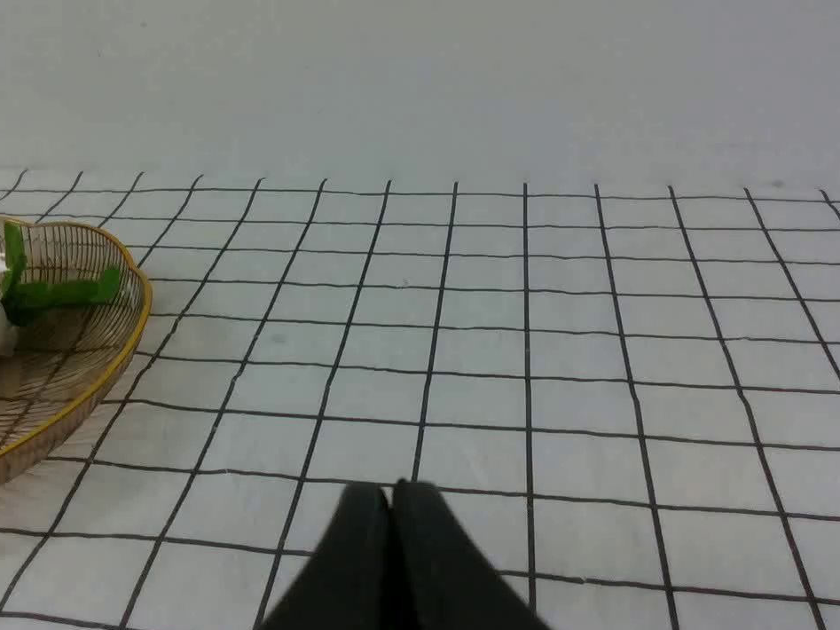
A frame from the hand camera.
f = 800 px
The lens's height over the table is 24.6 cm.
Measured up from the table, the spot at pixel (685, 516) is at 0.0 cm.
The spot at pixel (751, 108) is 5.5 cm above the table.
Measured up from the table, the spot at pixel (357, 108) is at 5.3 cm.
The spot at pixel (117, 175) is 0.0 cm above the table.
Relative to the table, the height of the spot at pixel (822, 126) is 4.4 cm.
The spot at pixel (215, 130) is 3.6 cm above the table.
